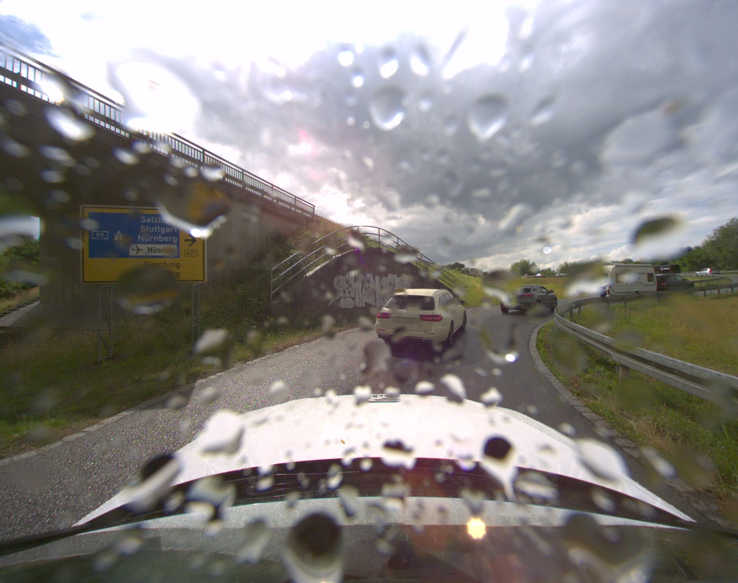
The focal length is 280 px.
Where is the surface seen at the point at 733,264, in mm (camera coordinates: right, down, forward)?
(71428, -4908, 54893)

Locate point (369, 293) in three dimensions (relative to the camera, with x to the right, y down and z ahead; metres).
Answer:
(-0.27, 0.21, 15.11)

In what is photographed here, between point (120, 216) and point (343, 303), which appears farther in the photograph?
point (343, 303)

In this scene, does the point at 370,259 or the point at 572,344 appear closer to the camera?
the point at 572,344

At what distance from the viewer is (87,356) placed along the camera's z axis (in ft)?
22.2

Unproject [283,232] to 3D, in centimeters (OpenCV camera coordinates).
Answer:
(-562, -348, 1704)

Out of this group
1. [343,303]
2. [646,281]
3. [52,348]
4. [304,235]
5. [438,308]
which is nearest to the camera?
[438,308]

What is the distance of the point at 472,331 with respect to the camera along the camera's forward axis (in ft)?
29.9

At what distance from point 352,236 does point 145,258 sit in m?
10.1

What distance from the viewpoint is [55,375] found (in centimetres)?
562

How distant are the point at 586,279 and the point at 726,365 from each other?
1887 centimetres

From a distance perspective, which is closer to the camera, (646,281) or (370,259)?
(370,259)

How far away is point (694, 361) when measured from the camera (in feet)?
18.7

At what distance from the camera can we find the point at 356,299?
14320 mm

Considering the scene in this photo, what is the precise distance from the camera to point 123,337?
776cm

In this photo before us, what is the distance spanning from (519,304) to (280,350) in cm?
1189

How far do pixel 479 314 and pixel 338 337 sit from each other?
8.56m

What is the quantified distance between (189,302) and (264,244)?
5287 millimetres

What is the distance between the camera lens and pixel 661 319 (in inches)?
409

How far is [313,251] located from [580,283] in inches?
819

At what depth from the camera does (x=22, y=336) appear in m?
11.8

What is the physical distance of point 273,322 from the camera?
9186 mm

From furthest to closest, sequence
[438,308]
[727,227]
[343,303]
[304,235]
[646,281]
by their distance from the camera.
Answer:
1. [727,227]
2. [646,281]
3. [304,235]
4. [343,303]
5. [438,308]
